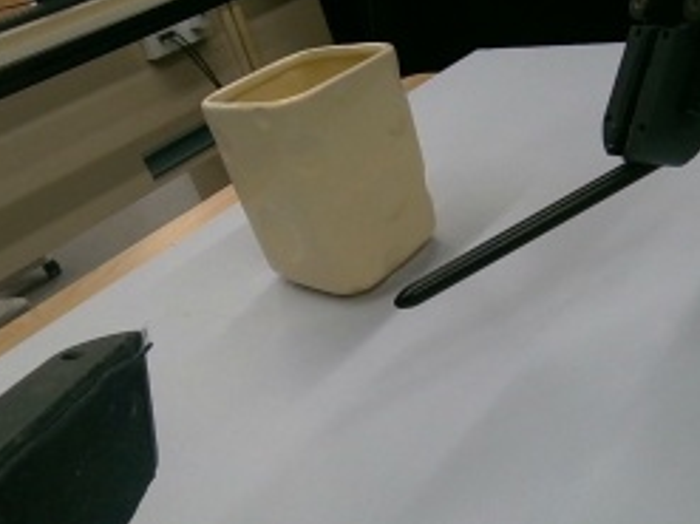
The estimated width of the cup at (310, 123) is 95 mm.
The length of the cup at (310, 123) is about 136 mm.
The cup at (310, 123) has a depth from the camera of 270 mm.
